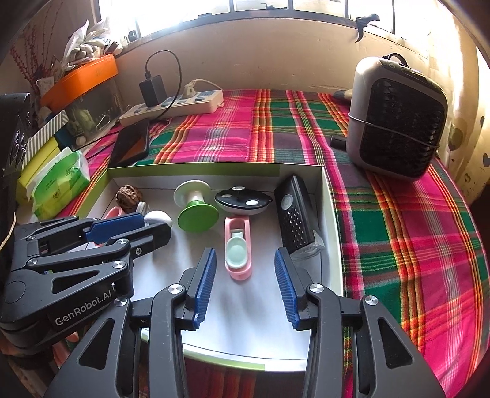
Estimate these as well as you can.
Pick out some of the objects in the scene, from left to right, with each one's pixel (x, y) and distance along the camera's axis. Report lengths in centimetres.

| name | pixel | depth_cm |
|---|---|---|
| black smartphone | [131, 145] | 26.5 |
| black power adapter | [152, 89] | 31.2 |
| green and white spool | [197, 215] | 14.1 |
| white power strip | [207, 102] | 30.6 |
| black oval device | [237, 200] | 14.8 |
| pink phone stand | [238, 258] | 11.7 |
| white shallow box | [246, 325] | 10.8 |
| black remote control | [298, 222] | 12.6 |

